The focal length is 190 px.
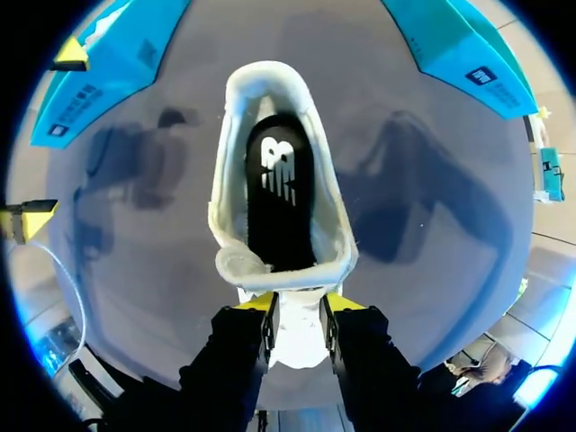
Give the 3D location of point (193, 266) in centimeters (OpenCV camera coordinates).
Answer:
(-13.1, 5.6, 20.1)

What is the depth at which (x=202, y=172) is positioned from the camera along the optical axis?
0.614 ft

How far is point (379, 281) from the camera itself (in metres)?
0.225

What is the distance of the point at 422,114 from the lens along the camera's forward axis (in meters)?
0.197

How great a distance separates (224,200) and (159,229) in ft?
0.499

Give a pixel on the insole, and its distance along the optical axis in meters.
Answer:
(280, 193), 0.158 meters

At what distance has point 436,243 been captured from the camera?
226 millimetres

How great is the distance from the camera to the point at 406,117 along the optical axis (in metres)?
0.197

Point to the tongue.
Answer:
(297, 336)

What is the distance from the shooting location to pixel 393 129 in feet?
0.650

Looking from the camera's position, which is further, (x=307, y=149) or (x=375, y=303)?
(x=375, y=303)

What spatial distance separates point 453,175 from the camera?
0.215 m

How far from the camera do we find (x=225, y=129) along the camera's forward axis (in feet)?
0.340

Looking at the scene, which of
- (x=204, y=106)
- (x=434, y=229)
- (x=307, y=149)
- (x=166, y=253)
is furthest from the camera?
(x=434, y=229)

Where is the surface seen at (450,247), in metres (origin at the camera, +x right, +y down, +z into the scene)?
(0.238, 0.042, 0.231)

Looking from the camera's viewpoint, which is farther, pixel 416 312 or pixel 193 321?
pixel 416 312

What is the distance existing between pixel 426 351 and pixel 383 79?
50.3 cm

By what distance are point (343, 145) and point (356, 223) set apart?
0.090 m

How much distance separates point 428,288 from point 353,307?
9.38 inches
